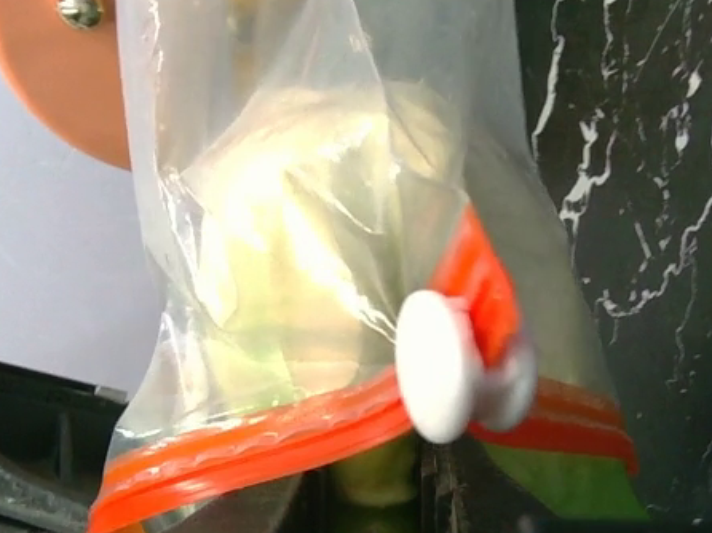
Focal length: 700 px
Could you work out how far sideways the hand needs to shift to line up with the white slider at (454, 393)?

right 1.2 cm

